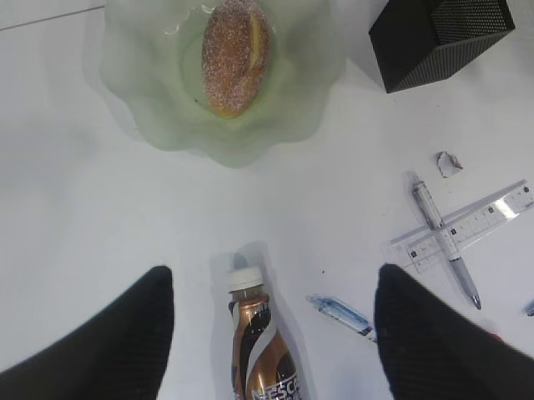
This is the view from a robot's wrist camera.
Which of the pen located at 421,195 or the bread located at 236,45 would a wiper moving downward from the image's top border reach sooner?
The bread
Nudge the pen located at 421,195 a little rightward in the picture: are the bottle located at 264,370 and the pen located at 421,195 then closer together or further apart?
Further apart
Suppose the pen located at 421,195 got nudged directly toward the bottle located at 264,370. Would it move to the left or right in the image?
Left
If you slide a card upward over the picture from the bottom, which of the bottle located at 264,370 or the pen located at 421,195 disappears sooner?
The bottle
